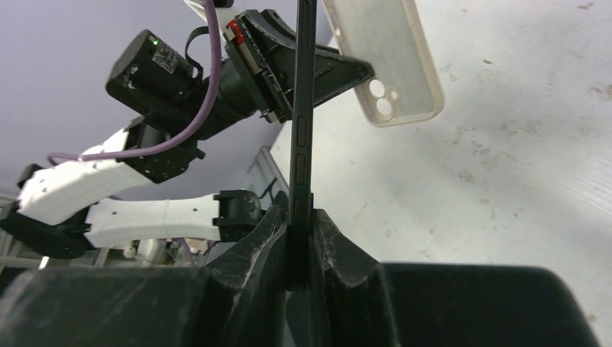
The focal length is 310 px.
Tell me the distance between the camera and point (468, 247).
=> around 0.323 metres
Say the depth of point (225, 248).
=> around 0.823 metres
which is deeper point (172, 233) or point (27, 136)
=> point (27, 136)
Measure the straight-line distance from point (225, 248) to point (468, 247).
=> around 0.638 metres
